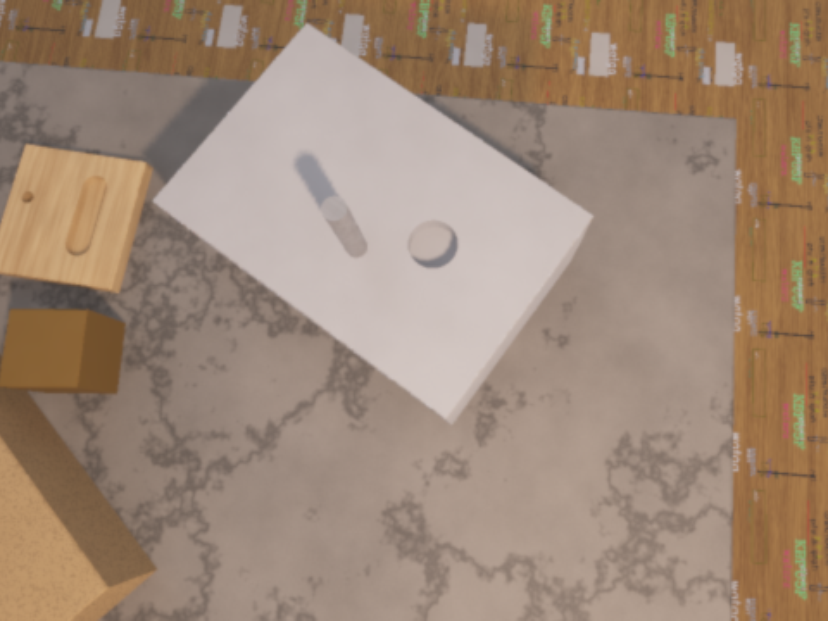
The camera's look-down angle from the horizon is 77°.
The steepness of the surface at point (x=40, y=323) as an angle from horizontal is 0°.
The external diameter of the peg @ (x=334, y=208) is 1 cm.
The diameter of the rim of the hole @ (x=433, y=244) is 2 cm.
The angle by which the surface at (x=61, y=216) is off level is 0°.
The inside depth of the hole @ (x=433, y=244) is 1 cm.
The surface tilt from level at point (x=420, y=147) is 0°.
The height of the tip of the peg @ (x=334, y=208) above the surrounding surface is 5 cm.
